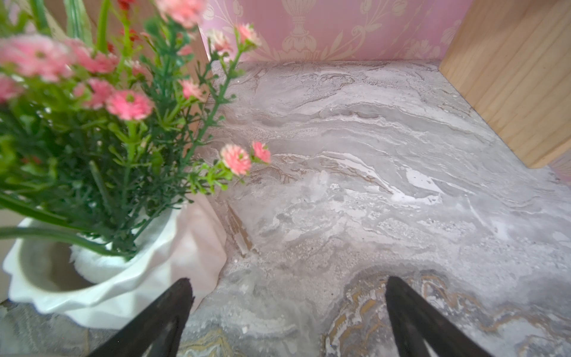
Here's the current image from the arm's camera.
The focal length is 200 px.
1. which way to nudge the arm for the white pot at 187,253, left or right
left
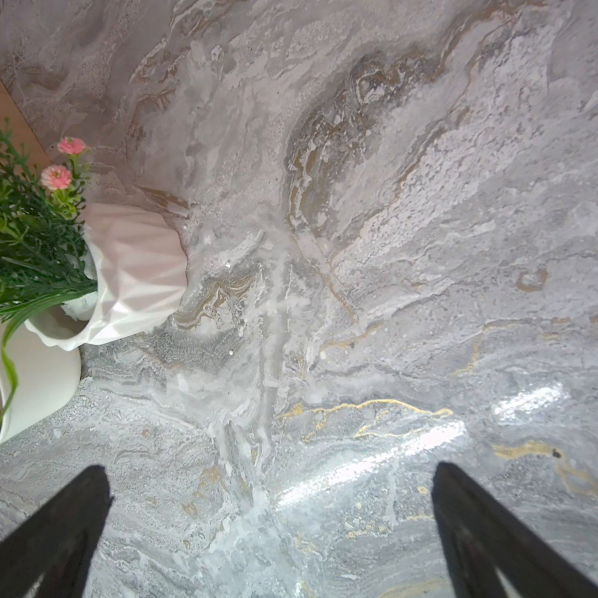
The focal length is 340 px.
2. which way to nudge the arm for the white pot at 137,252, left or right
left
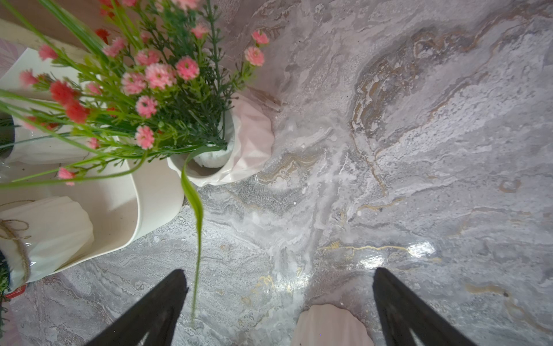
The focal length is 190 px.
3. which way to nudge the arm for the potted gypsophila at 148,103, left or right
left
